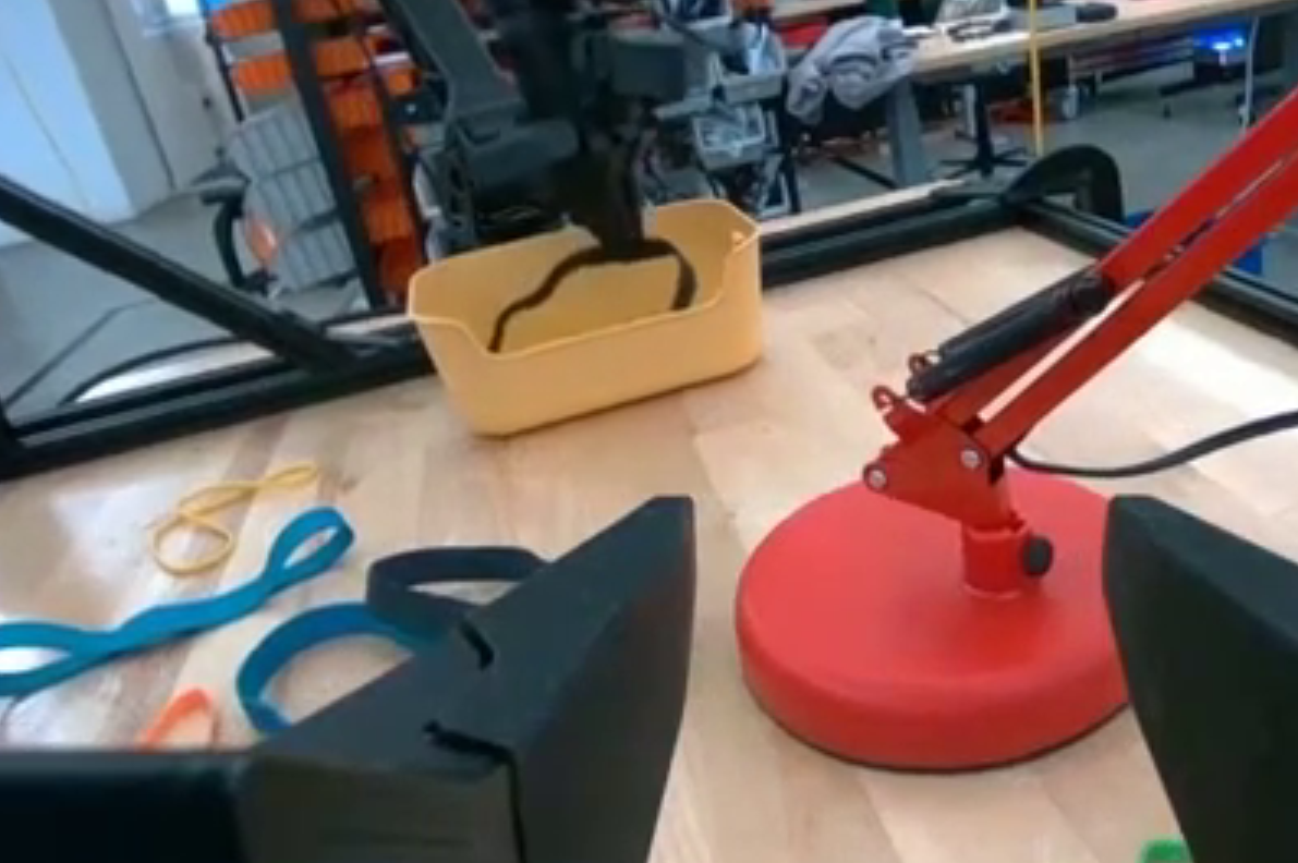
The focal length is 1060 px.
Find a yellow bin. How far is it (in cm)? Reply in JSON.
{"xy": [603, 348], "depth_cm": 57.8}
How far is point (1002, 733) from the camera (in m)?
0.308
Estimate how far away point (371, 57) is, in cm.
245.4
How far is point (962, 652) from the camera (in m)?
0.324
